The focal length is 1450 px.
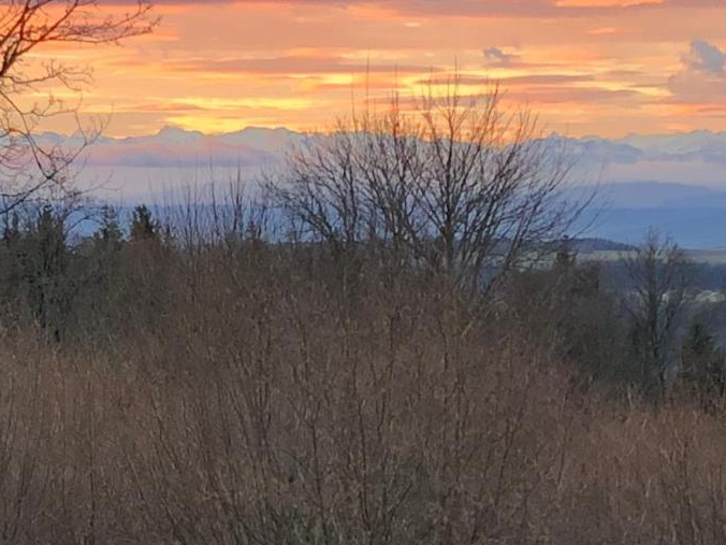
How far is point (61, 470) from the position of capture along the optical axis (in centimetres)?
1754

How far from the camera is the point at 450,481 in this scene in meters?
14.5

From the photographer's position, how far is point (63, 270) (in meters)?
32.8

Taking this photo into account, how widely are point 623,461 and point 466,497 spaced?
465 cm

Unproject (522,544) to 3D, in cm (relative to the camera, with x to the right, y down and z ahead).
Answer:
(175, 298, 1576)

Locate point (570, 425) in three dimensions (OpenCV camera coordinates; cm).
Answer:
(275, 201, 1907)

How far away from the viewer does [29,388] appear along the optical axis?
17.7 meters

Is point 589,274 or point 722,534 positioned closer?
point 722,534

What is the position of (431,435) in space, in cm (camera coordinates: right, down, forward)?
(68, 163, 1438)

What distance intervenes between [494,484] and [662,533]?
2645 mm

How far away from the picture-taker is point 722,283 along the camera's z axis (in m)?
65.4

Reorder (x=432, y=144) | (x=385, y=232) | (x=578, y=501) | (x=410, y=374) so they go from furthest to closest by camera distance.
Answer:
(x=432, y=144), (x=385, y=232), (x=578, y=501), (x=410, y=374)

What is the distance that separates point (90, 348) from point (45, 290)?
9836 millimetres

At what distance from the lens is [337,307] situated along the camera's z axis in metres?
15.1

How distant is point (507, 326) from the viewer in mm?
18556

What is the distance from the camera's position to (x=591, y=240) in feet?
130

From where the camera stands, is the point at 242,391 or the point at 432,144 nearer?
the point at 242,391

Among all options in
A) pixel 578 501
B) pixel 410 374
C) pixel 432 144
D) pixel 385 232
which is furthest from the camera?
pixel 432 144

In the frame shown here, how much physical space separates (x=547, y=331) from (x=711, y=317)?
121 ft

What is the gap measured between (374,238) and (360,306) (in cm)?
379

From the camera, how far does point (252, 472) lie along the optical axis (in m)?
14.6

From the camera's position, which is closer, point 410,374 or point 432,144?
point 410,374

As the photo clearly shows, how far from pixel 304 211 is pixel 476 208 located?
40.1 ft
